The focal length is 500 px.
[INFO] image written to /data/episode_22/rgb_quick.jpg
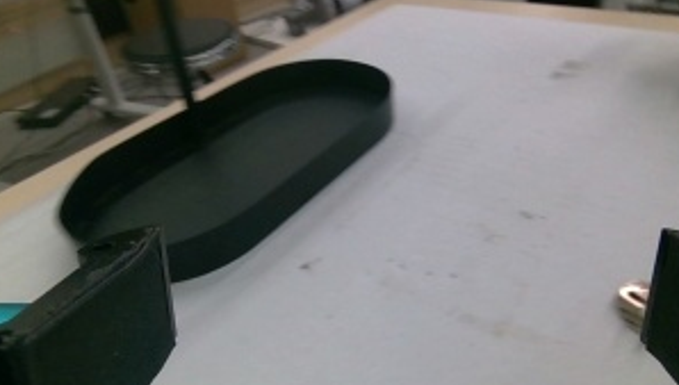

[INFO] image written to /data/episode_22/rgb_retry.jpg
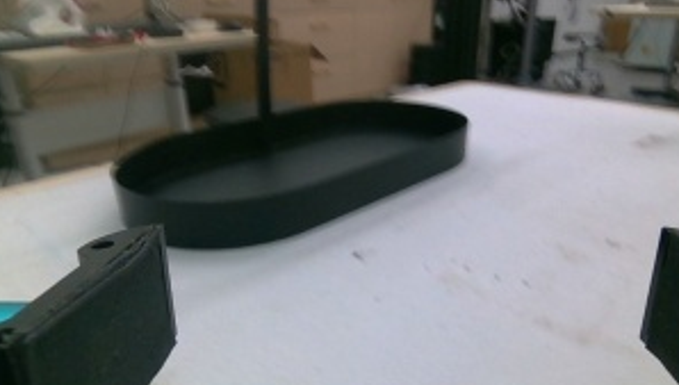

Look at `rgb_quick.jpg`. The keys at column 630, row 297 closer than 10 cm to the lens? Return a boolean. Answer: False
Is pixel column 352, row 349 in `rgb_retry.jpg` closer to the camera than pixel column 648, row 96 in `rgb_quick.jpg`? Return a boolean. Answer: True
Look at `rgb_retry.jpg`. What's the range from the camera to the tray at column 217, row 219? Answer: 27.4 cm.
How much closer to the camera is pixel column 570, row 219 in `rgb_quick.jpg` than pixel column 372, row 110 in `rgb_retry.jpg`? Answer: 19.3 cm.
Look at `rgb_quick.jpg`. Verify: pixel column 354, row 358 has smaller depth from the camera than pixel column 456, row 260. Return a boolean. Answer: True
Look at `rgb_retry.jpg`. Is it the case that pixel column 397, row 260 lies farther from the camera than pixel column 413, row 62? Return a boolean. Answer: False
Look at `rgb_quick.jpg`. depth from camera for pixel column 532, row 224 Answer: 31.0 cm.
